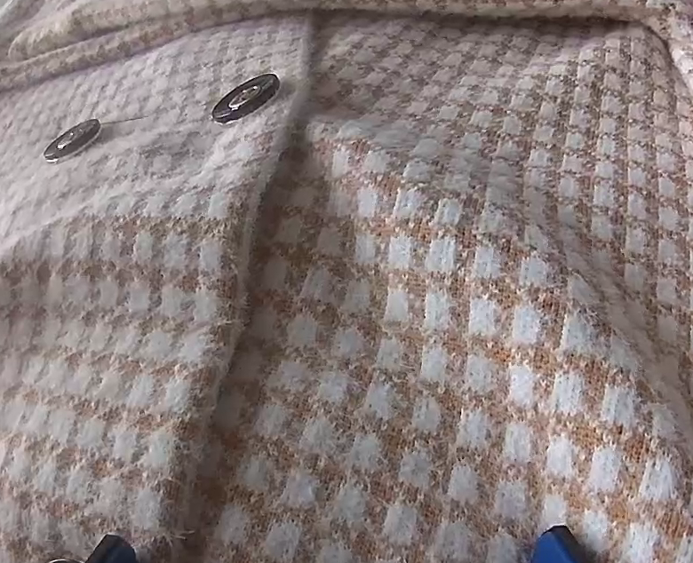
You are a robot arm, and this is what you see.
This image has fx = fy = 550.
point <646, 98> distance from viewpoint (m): 0.19
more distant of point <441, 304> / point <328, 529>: point <441, 304>
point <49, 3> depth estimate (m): 0.36
